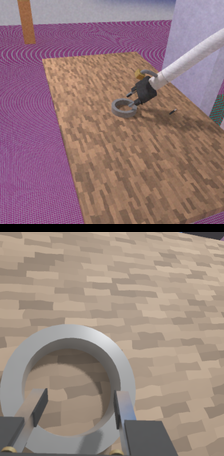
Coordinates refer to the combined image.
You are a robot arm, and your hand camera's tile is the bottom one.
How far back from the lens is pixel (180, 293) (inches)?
10.4 inches
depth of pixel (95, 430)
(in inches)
5.1 inches
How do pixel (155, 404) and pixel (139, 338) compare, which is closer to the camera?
pixel (155, 404)
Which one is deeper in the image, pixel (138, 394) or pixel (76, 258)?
pixel (76, 258)
